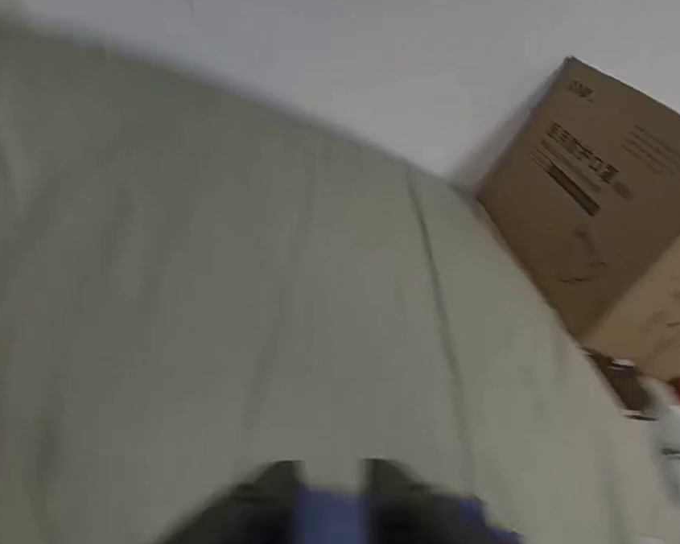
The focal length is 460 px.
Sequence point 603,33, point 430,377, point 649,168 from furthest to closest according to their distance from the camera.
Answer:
point 603,33, point 649,168, point 430,377

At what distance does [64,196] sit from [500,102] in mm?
1073

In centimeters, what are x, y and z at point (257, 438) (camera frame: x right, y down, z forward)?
(-5.9, 11.9, 31.1)

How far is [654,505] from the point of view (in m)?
0.558

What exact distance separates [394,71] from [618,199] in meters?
0.591

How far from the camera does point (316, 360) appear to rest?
16.02 inches

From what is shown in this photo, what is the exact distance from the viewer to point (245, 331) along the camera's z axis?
385 mm

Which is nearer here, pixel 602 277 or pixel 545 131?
pixel 602 277

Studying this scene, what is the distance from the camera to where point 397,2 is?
927 millimetres

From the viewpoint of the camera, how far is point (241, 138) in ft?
2.294

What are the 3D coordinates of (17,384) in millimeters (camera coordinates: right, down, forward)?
(-202, 70, 235)

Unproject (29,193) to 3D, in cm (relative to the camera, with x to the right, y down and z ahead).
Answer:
(-29.0, -7.5, 36.1)

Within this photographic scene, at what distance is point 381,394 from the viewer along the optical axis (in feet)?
1.378

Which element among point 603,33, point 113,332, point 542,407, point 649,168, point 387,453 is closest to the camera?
point 113,332

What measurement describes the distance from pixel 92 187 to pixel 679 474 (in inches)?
39.20

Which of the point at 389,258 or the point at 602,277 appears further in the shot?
the point at 602,277

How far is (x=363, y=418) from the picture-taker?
383 millimetres

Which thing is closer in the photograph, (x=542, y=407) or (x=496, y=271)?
(x=542, y=407)

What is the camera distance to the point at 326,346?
0.430 m

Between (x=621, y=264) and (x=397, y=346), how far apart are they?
1.935 ft

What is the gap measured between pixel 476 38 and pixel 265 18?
0.504 meters

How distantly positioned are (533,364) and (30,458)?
2.134 ft

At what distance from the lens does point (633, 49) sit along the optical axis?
1.039 m
